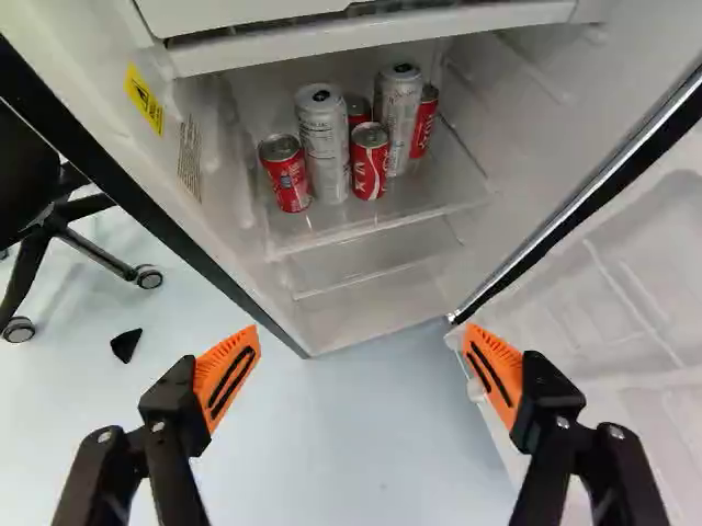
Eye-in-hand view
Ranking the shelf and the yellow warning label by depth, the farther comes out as the shelf.
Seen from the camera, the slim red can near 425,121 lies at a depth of 41.7 cm.
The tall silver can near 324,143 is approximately 5.8 cm in width.
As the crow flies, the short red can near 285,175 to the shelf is 14.7 cm.
